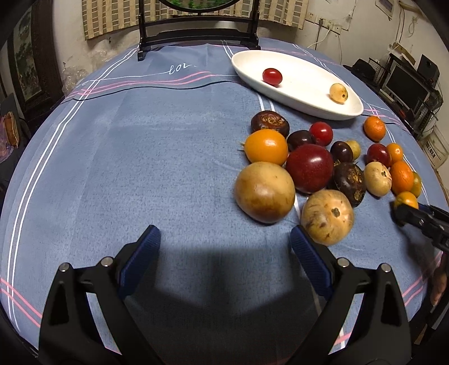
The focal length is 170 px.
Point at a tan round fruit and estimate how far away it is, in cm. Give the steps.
Pixel: (264, 188)
Edges: (240, 172), (290, 210)
Size in pixels = sqrt((290 - 240)^2 + (210 - 172)^2) = 63 px
Actual size: about 4.3 cm
Distance from the camera = focal length * actual size / size in pixels = 170 * 4.3 / 63 = 11.6 cm
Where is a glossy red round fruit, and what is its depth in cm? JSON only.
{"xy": [320, 129], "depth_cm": 16.5}
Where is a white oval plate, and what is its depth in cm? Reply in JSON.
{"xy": [303, 90], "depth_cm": 25.8}
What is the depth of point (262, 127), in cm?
16.5
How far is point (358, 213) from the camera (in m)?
0.131
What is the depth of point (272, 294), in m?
0.092
